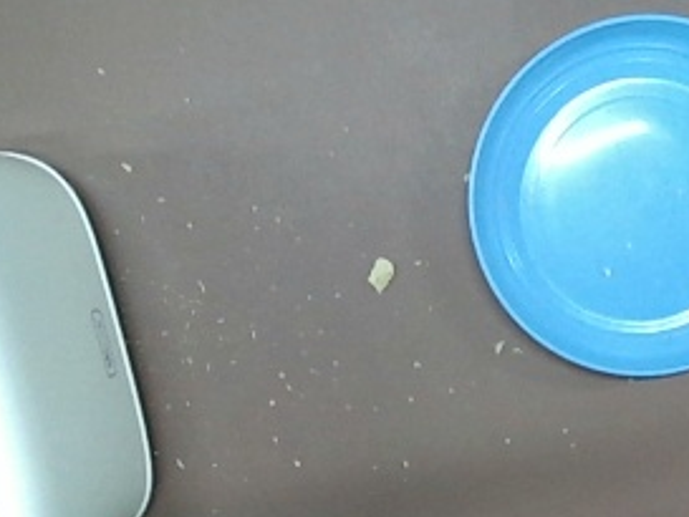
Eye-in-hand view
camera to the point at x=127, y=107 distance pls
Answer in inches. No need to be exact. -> 23
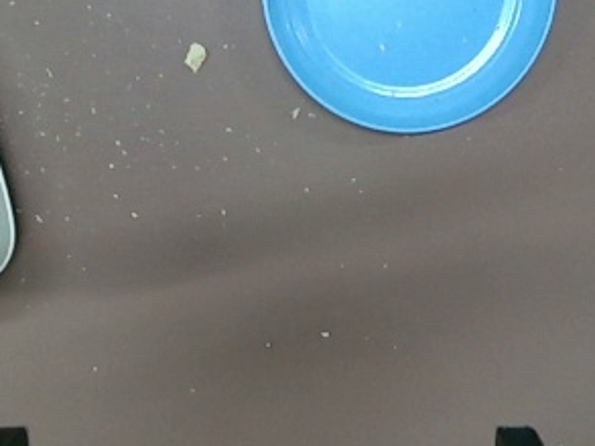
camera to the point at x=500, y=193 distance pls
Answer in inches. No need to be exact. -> 22
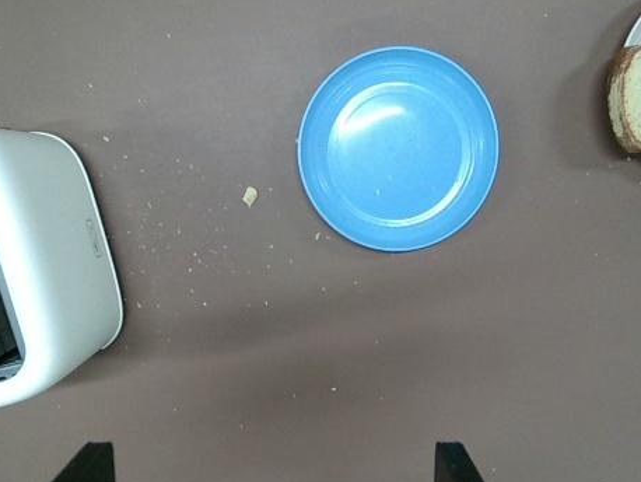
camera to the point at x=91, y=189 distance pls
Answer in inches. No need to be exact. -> 21
